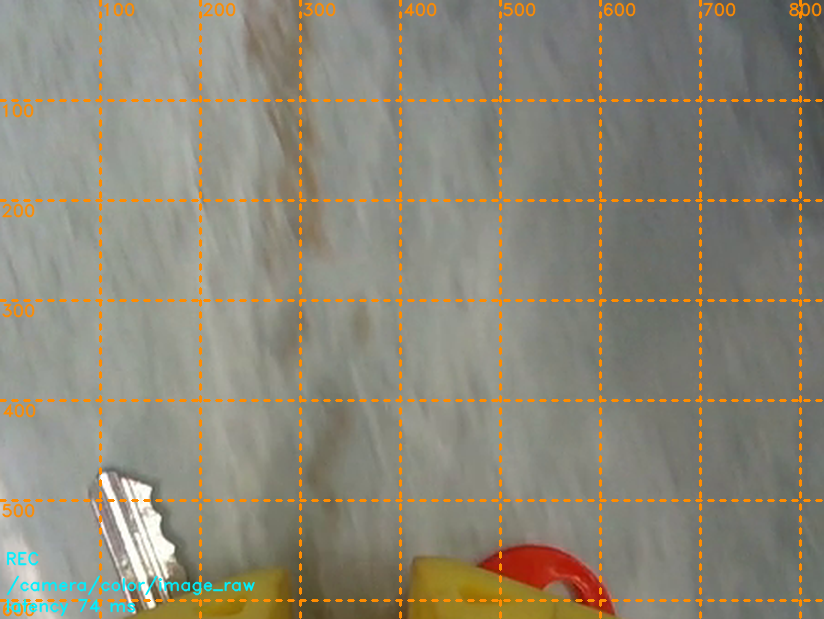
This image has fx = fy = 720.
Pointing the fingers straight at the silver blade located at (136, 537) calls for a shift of 1.1 inches to the left and 0.2 inches up.
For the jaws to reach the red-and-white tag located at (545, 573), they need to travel 1.0 inches to the right, 0.0 inches up and 0.1 inches forward.
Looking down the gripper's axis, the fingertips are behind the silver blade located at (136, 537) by 0.2 inches.
